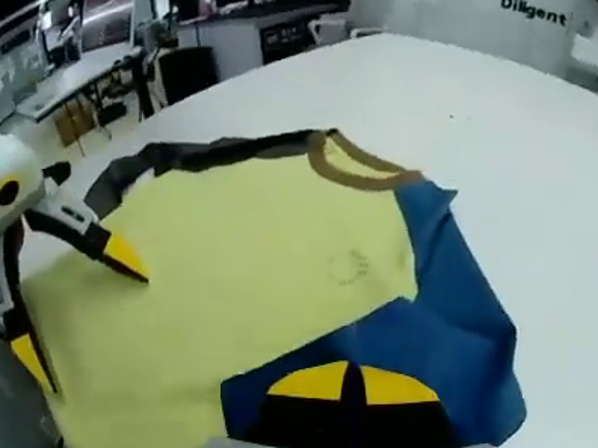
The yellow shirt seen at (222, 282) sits 25.0 centimeters from the camera.
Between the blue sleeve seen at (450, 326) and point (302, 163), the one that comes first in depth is the blue sleeve seen at (450, 326).
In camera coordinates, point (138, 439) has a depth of 15.8 centimeters.
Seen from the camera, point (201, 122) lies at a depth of 48.9 centimeters.
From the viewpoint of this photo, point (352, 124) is 42.6 centimeters away.
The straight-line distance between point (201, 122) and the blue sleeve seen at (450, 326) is 46.3 centimeters.
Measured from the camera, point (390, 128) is 40.6 centimeters away.
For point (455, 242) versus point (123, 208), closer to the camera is point (455, 242).
